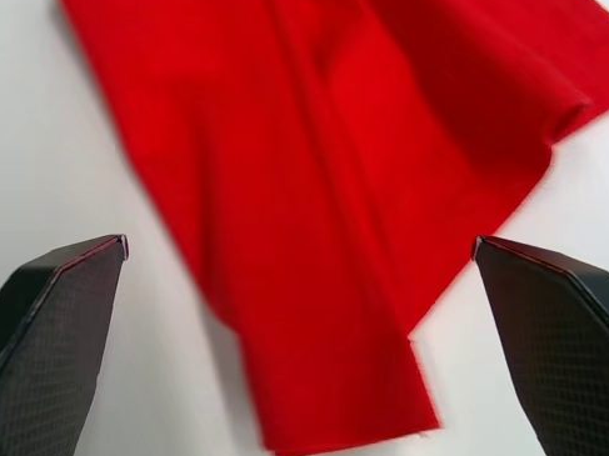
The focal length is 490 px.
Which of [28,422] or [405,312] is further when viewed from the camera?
[405,312]

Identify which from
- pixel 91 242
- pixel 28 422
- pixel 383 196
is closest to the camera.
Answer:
pixel 28 422

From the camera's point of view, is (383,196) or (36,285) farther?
(383,196)

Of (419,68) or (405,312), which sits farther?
(419,68)

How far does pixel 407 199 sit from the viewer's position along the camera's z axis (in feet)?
0.529

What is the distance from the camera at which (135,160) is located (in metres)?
0.147

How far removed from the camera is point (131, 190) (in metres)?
0.148

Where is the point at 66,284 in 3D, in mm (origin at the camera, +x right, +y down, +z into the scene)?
(-35, 8, 71)

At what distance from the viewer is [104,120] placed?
0.156 metres

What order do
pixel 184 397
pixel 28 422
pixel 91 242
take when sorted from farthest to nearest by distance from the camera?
1. pixel 184 397
2. pixel 91 242
3. pixel 28 422

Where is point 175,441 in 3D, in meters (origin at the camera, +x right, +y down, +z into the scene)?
(-0.032, 0.053, 0.121)

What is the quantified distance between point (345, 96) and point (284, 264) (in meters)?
0.069

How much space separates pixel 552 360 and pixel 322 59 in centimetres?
13.4

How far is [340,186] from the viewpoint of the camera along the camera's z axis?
149 millimetres

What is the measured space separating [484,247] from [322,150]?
67 millimetres

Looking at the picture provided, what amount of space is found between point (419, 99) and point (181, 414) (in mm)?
131

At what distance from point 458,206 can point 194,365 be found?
0.097 m

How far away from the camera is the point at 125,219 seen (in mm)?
144

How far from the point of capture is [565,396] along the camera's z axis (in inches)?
2.90

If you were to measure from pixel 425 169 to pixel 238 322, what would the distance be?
83mm

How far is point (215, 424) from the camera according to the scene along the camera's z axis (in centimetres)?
12.4

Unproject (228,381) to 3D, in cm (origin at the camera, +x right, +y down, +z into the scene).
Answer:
(-2.0, 4.0, 12.9)

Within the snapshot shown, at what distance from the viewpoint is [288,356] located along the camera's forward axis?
0.127 meters
